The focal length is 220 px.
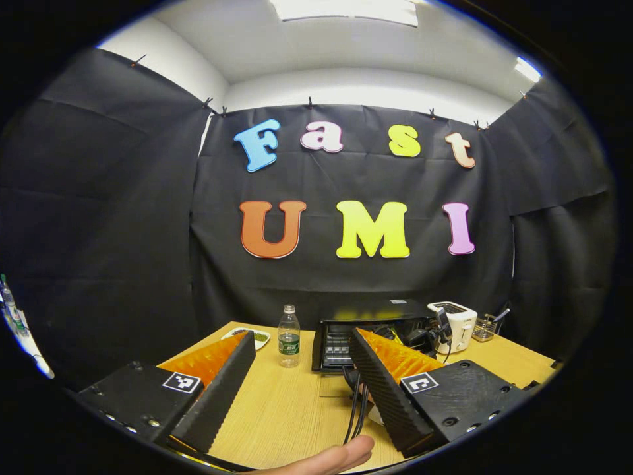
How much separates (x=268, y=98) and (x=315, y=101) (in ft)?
1.14

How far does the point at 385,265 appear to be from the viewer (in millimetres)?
926

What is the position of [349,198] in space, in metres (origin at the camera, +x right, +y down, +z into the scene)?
(0.163, -0.212, 0.999)

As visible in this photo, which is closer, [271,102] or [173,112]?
[173,112]

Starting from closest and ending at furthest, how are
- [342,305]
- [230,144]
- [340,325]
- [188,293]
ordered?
1. [340,325]
2. [342,305]
3. [188,293]
4. [230,144]

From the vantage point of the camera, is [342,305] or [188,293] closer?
[342,305]

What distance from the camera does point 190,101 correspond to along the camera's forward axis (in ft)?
2.63

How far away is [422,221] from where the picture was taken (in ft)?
3.09

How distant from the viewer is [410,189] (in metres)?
0.98

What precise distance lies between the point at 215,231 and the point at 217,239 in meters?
0.05

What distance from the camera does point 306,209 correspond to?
100.1 cm

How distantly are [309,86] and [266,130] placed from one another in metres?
0.62

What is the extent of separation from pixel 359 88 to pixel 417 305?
156.7cm

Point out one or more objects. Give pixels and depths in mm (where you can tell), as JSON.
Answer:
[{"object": "wooden table", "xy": [282, 409]}, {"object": "oven", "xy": [342, 326], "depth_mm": 484}, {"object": "white toaster", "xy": [455, 323], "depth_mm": 494}, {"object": "water bottle", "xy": [289, 335]}, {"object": "small wire basket", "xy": [483, 327]}]

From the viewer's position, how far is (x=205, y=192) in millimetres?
992

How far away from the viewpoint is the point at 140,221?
2.051 feet

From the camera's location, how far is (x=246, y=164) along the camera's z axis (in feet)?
3.46

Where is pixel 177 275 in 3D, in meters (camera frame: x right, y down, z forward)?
(-0.644, 0.199, 0.814)
